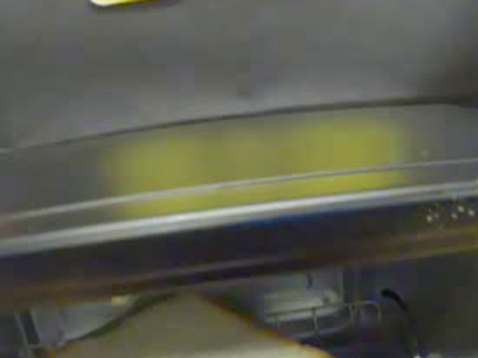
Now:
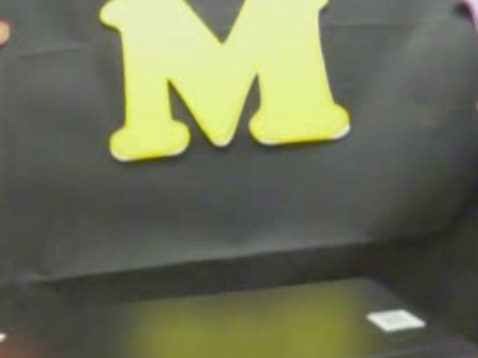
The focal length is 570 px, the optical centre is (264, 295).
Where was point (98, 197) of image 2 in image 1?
[71, 51]
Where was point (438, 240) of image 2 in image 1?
out of view
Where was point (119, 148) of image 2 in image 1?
out of view
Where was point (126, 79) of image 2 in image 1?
out of view
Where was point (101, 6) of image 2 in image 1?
out of view
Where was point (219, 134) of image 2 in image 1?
out of view
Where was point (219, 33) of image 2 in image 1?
out of view
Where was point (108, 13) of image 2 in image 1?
out of view
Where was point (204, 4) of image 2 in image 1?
out of view
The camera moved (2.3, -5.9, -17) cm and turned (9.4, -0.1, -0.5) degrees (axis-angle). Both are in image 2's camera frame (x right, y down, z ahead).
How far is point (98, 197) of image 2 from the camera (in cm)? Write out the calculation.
Match in image 1: (71, 51)
Lens distortion: too large to triangulate
Estimated depth ≈ 75.3 cm
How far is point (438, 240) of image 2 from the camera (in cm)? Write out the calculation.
Match in image 1: out of view, so can't triangulate
Estimated depth ≈ 79.7 cm
